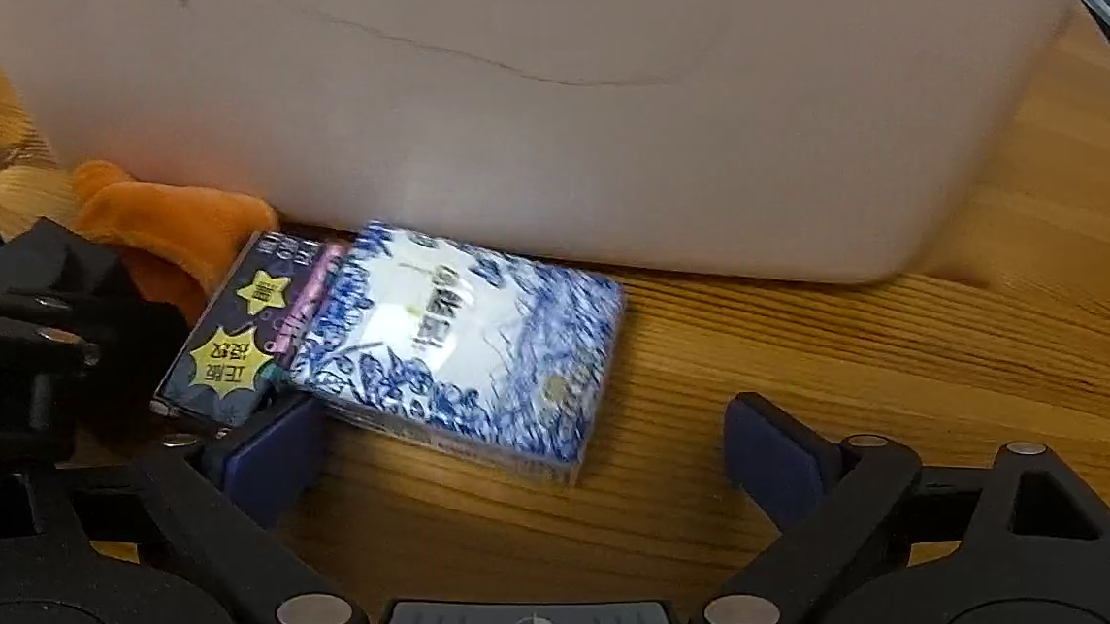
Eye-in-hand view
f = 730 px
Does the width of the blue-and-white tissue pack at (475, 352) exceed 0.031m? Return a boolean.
True

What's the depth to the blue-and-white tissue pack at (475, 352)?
Estimated at 14.9cm.

